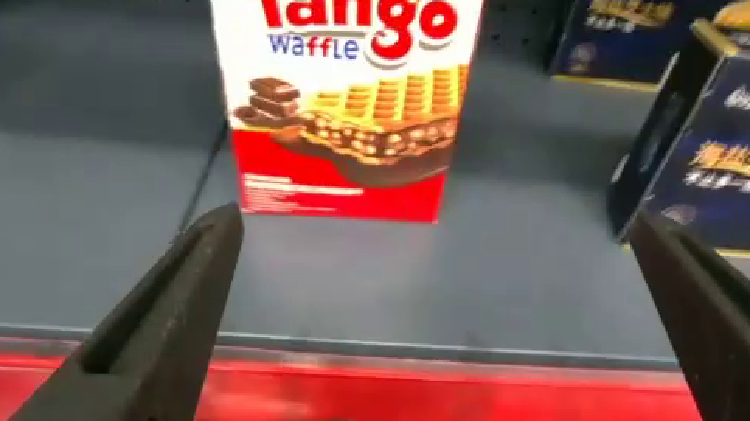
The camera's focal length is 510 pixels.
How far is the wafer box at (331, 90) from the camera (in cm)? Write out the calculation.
Real size: about 9.9 cm
Edges: (224, 90), (465, 90)
Size in the image = 465 - 224 = 241 px
Depth = focal length * real size / size in the image = 510 * 9.9 / 241 = 21.0 cm
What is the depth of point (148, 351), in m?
0.079
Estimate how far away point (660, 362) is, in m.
0.221
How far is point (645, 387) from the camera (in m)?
0.213
